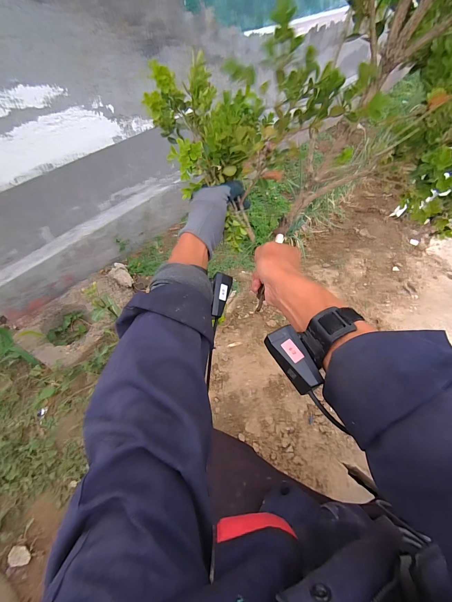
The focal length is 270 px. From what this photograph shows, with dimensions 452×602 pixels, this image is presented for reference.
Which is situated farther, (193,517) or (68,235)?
(68,235)

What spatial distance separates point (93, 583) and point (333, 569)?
0.16 metres

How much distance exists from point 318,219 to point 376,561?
4.760 ft

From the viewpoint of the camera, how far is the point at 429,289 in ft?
3.86

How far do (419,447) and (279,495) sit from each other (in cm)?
38.2

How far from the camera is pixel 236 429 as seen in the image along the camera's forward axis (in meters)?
0.79

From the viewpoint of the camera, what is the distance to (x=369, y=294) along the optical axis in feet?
3.86

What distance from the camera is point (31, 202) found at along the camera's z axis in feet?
2.84

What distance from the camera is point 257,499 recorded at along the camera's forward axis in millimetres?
480

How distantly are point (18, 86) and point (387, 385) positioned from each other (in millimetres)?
1048

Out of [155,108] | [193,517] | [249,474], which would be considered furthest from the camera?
[249,474]

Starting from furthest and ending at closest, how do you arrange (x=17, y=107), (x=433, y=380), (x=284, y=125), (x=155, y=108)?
(x=17, y=107)
(x=155, y=108)
(x=284, y=125)
(x=433, y=380)

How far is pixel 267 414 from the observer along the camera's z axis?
2.772 feet

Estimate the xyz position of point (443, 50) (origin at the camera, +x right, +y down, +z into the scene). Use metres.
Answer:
(0.295, -0.340, 0.367)

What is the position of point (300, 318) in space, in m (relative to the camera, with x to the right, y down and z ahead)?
(0.087, 0.020, 0.316)

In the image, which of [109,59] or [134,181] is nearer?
[109,59]

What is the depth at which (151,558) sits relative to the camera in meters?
0.18

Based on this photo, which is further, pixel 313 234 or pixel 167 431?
pixel 313 234

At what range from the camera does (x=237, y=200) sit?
18.95 inches

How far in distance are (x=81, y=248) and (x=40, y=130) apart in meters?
0.37

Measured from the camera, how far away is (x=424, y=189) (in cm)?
38.9

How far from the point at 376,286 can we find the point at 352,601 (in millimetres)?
1215

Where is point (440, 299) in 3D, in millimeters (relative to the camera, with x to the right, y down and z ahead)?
(906, -5, 1142)
